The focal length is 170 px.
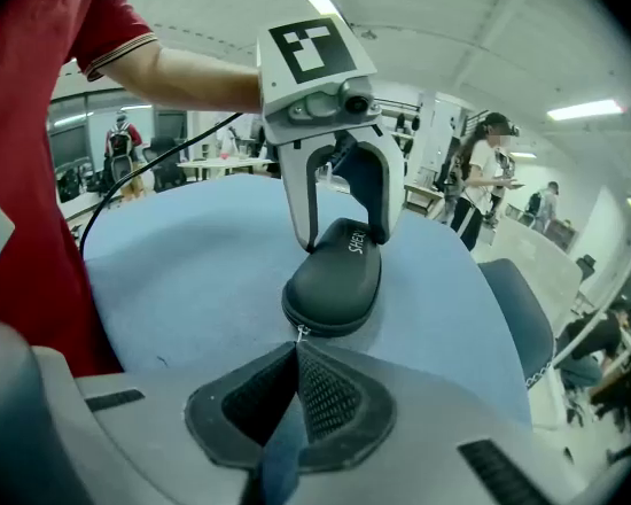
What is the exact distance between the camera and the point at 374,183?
0.159m

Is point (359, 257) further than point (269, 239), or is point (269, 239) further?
point (269, 239)

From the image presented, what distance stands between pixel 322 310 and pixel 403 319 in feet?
0.312

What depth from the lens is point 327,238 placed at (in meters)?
0.159

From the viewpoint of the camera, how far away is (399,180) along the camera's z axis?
0.147m

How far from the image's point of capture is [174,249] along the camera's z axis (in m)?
0.193

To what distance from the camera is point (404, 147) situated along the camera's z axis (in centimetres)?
276.9

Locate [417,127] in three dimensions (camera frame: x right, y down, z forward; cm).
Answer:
(184.8, -220.5, 251.6)

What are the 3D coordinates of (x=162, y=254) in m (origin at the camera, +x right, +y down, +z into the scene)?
(-0.203, 0.001, 0.180)

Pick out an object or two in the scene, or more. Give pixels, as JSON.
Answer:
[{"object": "grey chair", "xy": [519, 308]}]

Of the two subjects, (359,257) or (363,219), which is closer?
(359,257)

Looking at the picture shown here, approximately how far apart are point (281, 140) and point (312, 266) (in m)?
0.105

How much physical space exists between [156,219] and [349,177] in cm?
35.8

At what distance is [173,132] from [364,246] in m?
5.541

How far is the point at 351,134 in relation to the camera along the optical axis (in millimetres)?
134

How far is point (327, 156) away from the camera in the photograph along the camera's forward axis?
14.6 cm

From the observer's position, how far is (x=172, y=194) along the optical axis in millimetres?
394

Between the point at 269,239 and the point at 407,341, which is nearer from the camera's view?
the point at 407,341
